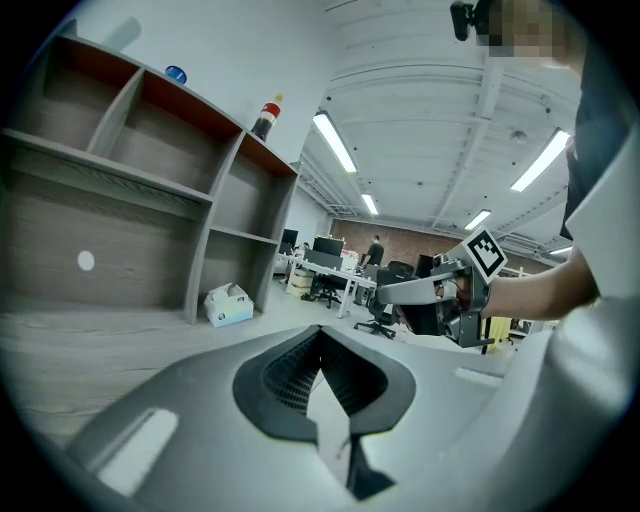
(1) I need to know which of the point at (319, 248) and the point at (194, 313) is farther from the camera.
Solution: point at (319, 248)
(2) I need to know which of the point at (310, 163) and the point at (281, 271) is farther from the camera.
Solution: point at (281, 271)
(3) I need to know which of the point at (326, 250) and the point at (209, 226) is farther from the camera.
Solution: point at (326, 250)
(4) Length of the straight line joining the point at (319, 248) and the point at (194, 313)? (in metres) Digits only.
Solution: 2.63
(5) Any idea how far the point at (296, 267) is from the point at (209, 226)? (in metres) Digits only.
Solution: 2.88
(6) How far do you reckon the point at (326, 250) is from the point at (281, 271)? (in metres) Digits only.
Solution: 1.90
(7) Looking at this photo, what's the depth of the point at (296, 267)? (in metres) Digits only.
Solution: 3.17
